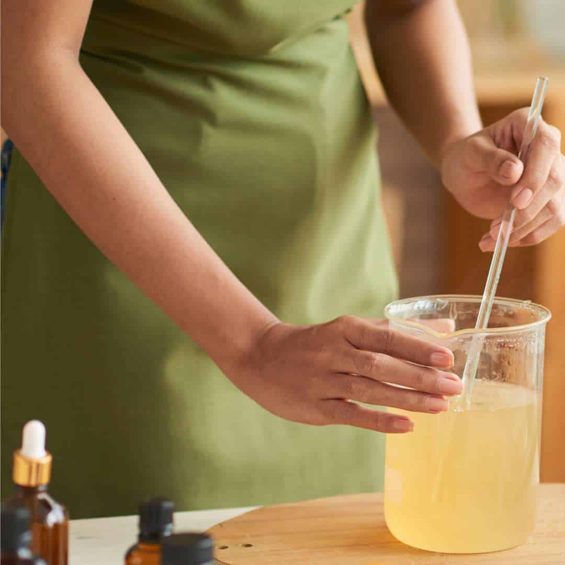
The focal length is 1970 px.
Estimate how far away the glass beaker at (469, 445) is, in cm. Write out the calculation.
Endpoints: (466, 294), (465, 554)
Physical span ≈ 17.1 cm
Span in the image = √((466 - 465)² + (554 - 294)²) = 260 px
Depth = focal length · physical span / span in the image = 1970 · 17.1 / 260 = 129.6 cm
